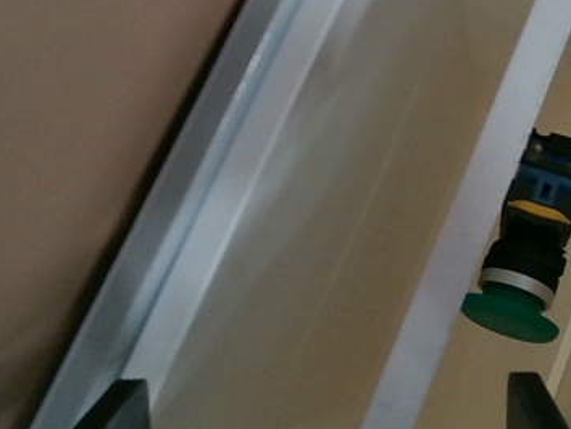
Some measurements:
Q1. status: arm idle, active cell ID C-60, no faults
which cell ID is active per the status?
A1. The active cell ID is C-60.

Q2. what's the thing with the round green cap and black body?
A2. It looks like an industrial push button.

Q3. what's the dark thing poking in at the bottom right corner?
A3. It looks like one of the gripper's fingers.

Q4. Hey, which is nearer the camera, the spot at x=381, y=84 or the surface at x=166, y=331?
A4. the surface at x=166, y=331

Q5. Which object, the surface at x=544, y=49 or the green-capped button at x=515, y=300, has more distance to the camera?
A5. the green-capped button at x=515, y=300

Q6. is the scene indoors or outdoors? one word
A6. Indoors

